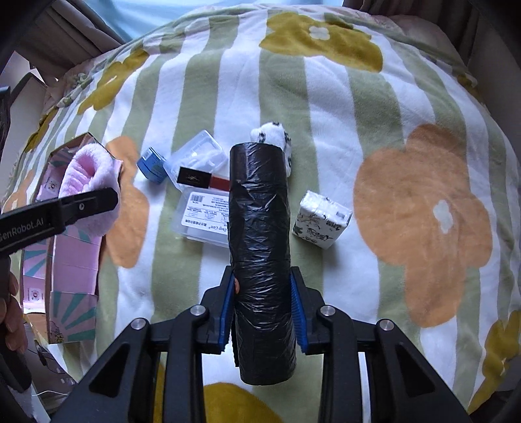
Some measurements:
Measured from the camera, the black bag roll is 106 mm away.
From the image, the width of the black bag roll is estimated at 33 mm.
